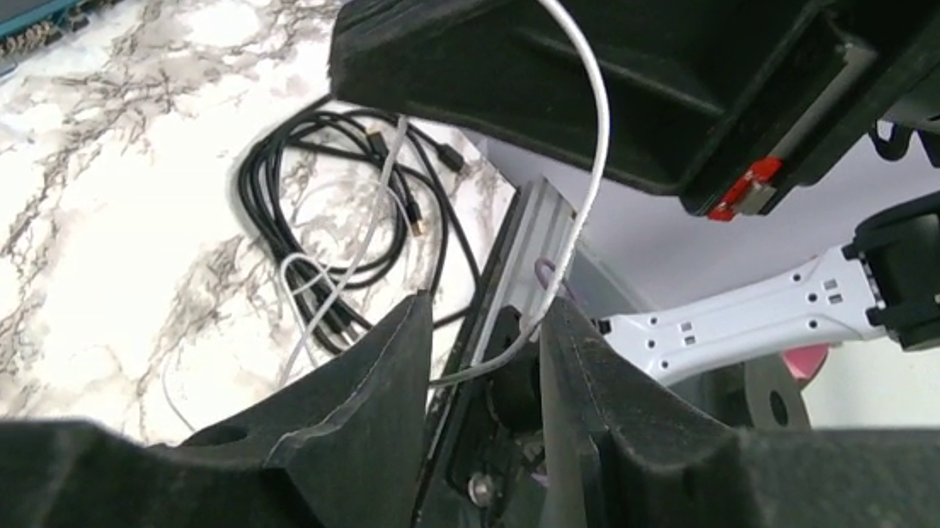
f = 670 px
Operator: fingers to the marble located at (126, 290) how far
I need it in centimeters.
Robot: Approximately 36.3 cm
